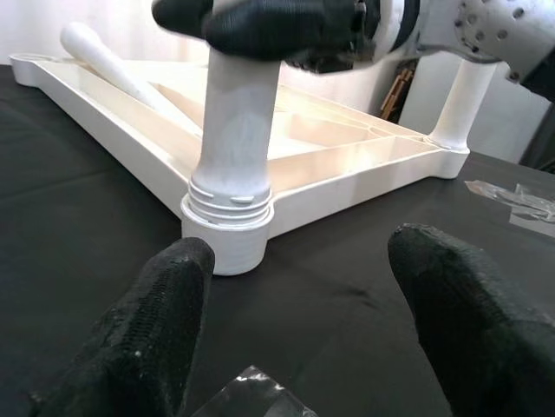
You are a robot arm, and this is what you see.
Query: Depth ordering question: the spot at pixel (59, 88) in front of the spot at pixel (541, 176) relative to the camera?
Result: Yes.
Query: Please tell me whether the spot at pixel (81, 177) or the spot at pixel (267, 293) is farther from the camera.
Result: spot at pixel (81, 177)
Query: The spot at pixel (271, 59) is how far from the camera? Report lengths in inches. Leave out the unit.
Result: 6.6
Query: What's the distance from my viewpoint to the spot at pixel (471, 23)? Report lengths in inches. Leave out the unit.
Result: 9.0
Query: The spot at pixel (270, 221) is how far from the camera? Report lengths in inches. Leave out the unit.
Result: 8.7
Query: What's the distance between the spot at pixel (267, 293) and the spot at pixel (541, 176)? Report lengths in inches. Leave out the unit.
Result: 22.0
